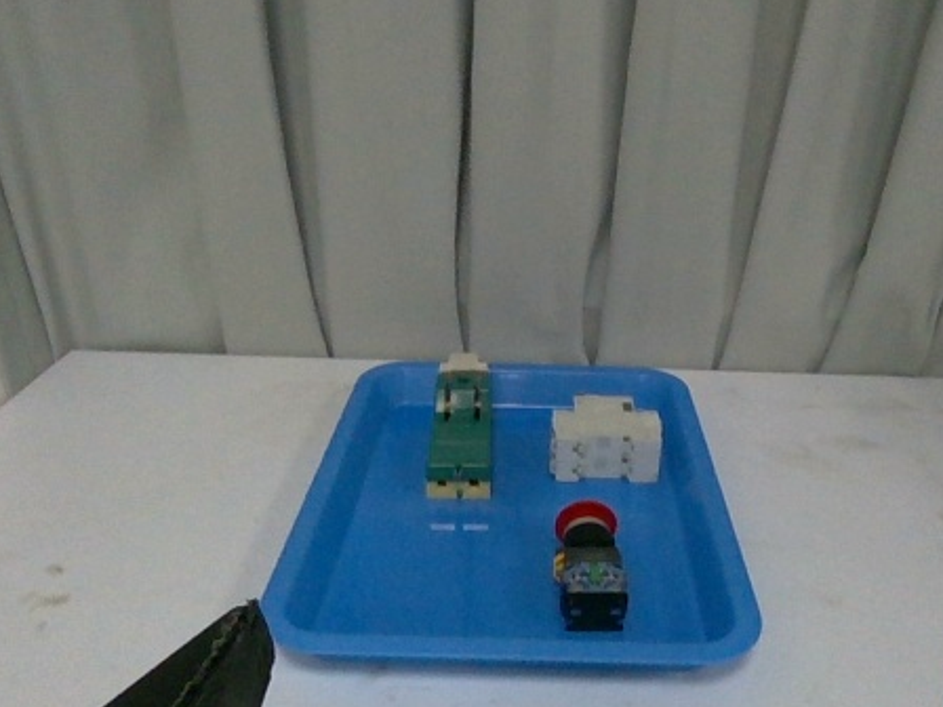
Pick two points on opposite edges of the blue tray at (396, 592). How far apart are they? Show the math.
Physical span ≈ 25.9 cm
Edge pixels: (302, 509), (729, 519)
Apparent span = √((729 − 302)² + (519 − 509)²) = 427 px
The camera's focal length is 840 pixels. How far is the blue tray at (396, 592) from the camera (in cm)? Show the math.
Depth = focal length × physical span ÷ apparent span = 840 × 25.9 ÷ 427 = 51.0 cm
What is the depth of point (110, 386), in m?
0.710
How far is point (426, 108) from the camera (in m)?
0.626
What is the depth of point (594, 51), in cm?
59.6
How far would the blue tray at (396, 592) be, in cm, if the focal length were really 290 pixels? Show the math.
Depth = focal length × physical span ÷ apparent span = 290 × 25.9 ÷ 427 = 17.6 cm
